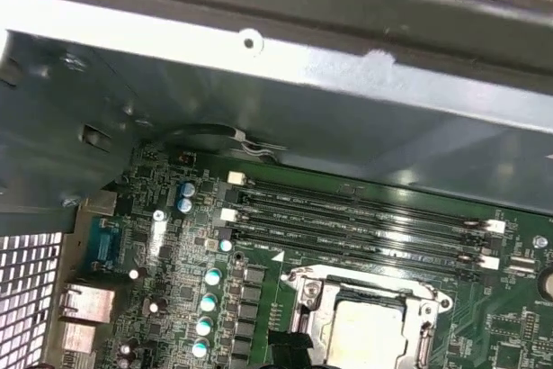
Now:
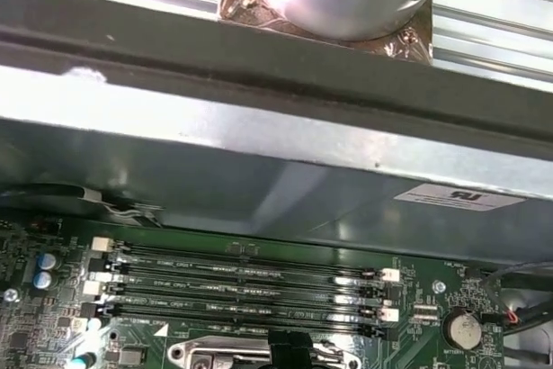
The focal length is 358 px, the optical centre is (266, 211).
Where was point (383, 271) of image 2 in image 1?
[488, 222]
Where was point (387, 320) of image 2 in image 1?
[486, 267]
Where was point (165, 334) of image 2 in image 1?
[281, 259]
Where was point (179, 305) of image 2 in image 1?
[294, 236]
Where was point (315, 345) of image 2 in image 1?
[412, 282]
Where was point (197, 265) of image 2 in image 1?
[311, 202]
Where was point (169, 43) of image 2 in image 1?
[444, 31]
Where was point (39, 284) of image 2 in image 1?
[182, 208]
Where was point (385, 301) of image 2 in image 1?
[483, 250]
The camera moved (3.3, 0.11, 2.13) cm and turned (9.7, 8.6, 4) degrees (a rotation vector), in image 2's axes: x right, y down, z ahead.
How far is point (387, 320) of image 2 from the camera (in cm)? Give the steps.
Same point in image 1: (486, 267)
Lens distortion: small
Corrected for the turn = (486, 267) rotated by (-9.7, -8.6, -4) degrees = (429, 311)
Shift in x = 429 − 387 = 42 px
Pixels from centre = 429 − 266 = 163 px
Depth = (focal length × move right − pixels from centre × move ahead) ÷ shift = (358 × 3.3 − 163 × 2.13) ÷ 42 = (1181.4 − 347.19) ÷ 42 = 834.21 ÷ 42 = 19.9 cm
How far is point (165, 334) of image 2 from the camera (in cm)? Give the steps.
Same point in image 1: (281, 259)
Lens distortion: small
Corrected for the turn = (281, 259) rotated by (-9.7, -8.6, -4) degrees = (232, 324)
Shift in x = 232 − 165 = 67 px
Pixels from centre = 232 − 266 = -34 px
Depth = (focal length × move right − pixels from centre × move ahead) ÷ shift = (358 × 3.3 − (-34) × 2.13) ÷ 67 = (1181.4 − (-72.42)) ÷ 67 = 1253.82 ÷ 67 = 18.7 cm
